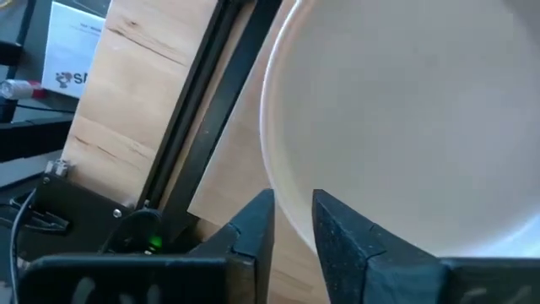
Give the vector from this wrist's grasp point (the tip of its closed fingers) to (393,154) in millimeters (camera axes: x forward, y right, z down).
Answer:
(64, 67, -19)

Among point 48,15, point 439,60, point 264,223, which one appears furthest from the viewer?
point 48,15

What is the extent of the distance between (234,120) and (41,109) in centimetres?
118.4

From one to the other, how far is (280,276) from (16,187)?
0.353 m

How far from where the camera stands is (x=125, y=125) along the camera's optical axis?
12.71 inches

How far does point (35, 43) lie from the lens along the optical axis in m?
0.961

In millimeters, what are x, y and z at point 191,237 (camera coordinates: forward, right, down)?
(344, -101, 105)

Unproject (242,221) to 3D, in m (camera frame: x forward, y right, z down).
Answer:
(0.075, -0.008, 0.018)

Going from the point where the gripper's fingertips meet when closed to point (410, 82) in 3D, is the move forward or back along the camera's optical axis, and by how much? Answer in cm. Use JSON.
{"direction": "forward", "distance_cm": 5.3}

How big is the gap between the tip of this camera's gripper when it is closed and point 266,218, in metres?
0.034

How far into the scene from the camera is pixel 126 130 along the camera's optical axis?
0.324 m

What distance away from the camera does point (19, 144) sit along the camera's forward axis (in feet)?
1.657

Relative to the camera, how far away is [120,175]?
33.6 centimetres

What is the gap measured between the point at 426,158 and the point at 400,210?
1.47 inches

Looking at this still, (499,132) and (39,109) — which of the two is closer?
(499,132)

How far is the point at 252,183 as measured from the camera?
0.600 feet

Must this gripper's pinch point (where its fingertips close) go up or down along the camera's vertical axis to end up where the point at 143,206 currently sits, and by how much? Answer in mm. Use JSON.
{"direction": "down", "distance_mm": 44}

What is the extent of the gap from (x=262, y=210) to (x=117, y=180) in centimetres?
31.7

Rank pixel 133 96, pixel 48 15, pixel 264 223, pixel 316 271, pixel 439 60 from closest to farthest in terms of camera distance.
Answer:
pixel 264 223 < pixel 439 60 < pixel 133 96 < pixel 316 271 < pixel 48 15

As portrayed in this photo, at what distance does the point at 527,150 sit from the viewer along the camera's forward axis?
163 mm

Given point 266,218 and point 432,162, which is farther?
point 432,162

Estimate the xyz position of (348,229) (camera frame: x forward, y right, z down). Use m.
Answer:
(0.071, 0.020, 0.019)

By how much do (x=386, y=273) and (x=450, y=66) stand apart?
0.155 m

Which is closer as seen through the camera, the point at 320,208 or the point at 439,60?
the point at 320,208

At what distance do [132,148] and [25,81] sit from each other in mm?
956

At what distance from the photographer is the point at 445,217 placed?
175 mm

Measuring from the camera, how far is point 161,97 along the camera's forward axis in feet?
1.026
